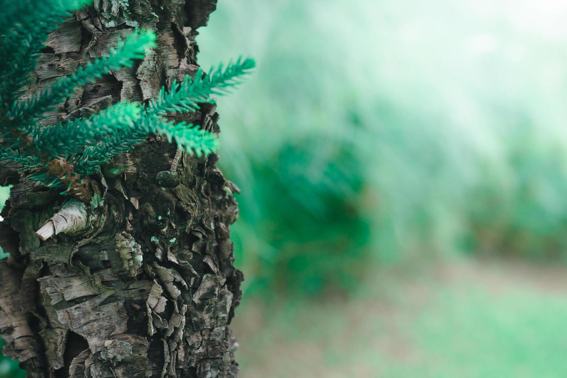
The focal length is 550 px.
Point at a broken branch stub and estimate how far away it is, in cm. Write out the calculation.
Location: (65, 220)
Edges: (38, 235), (86, 207)
Apparent size = √((86 − 38)² + (235 − 207)²) = 56 px
Physical size ≈ 3.8 cm
Depth = focal length × physical size / apparent size = 550 × 3.8 / 56 = 37.3 cm
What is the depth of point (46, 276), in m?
0.426
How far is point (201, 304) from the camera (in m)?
0.460
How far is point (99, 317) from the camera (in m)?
0.426
